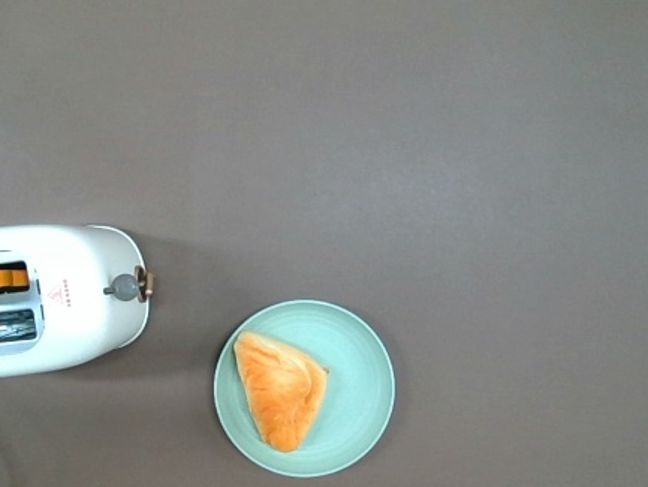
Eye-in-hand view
Q1. If the toaster button @ (x=126, y=286) gets towed away from the middle of the image, which side goes last, right or left?
A. left B. right
A1. B

Q2. Which side of the frame should the arm head for if it wants to avoid the toaster button @ (x=126, y=286): left or right?
A. right B. left
A2. A

